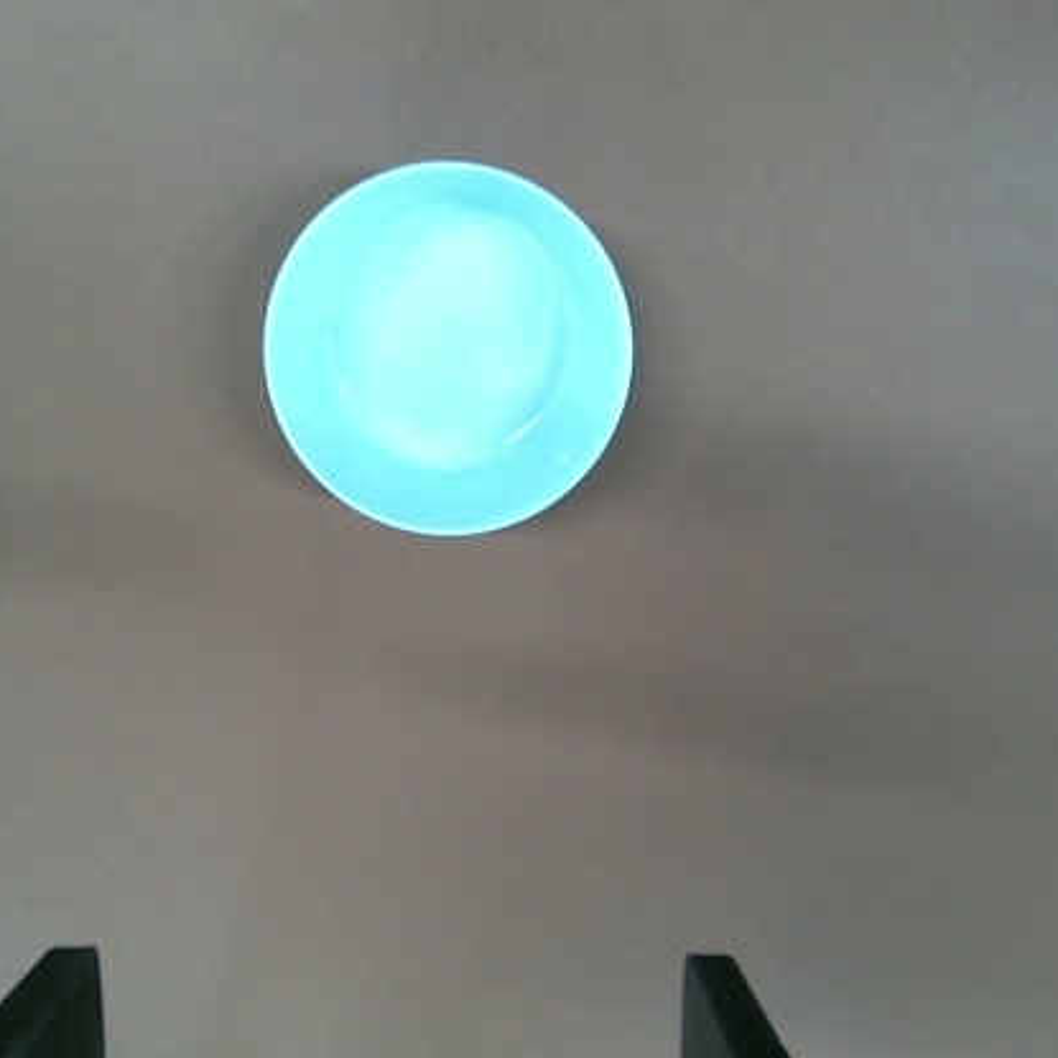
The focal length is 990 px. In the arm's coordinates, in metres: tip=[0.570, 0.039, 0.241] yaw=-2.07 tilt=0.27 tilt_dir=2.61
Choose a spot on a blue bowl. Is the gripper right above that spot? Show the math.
Blue bowl: pixel (447, 330)
Spot straight below the gripper: (438, 536)
Offset right in the picture ≈ 0.006 m
Offset up in the picture ≈ 0.079 m
Picture right, in the arm's axes = (cos(yaw), sin(yaw)) = (cos(-2.07), sin(-2.07)) = (-0.479, -0.878)
Picture up, in the arm's axes = (-sin(yaw), cos(yaw)) = (0.878, -0.479)
Move = offset right × picture right + offset up × picture up = 0.006 × (-0.479, -0.878) + 0.079 × (0.878, -0.479) = (0.066, -0.043) m
Goal = tip + move = (0.570, 0.039) + (0.066, -0.043) = (0.636, -0.004) m
Length of the move = √(0.066² + (-0.043)²) = 0.079 m
Lined up (within 0.02 m)? 0.079 ≥ 0.02, so no
